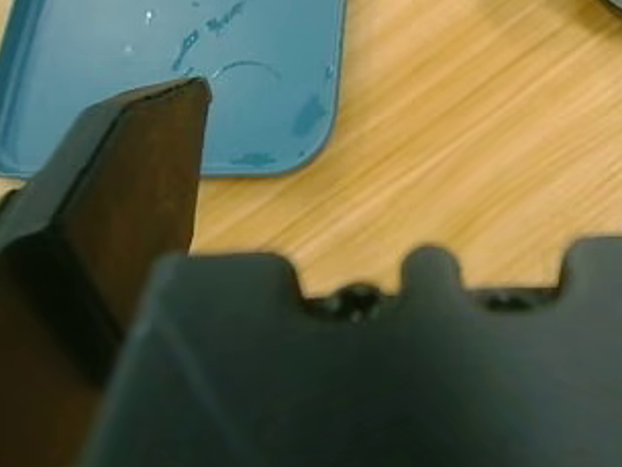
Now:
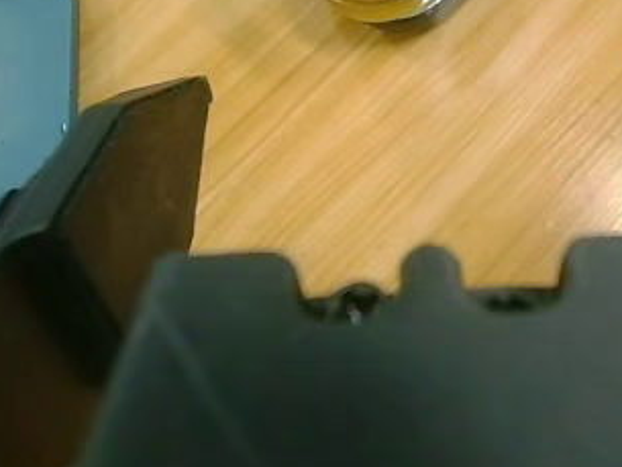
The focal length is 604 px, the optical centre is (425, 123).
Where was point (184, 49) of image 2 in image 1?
[436, 16]
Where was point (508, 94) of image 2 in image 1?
out of view
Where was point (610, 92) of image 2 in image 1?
out of view
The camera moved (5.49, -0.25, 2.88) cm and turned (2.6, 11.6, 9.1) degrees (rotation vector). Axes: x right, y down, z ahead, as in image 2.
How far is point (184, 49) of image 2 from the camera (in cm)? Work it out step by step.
In image 1: (436, 16)
Lens distortion: small
Corrected for the turn = (436, 16) rotated by (-2.6, -11.6, -9.1) degrees = (298, 52)
Disparity in x = 298 − 184 = 114 px
Pixels from centre = 298 − 425 = -127 px
Depth = (focal length × move right − pixels from centre × move ahead) / disparity = (604 × 5.49 − (-127) × 2.88) / 114 = (3315.96 − (-365.76)) / 114 = 3681.72 / 114 = 32.3 cm
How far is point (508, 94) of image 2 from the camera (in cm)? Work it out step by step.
In image 1: out of view, so can't triangulate
Depth ≈ 30.4 cm
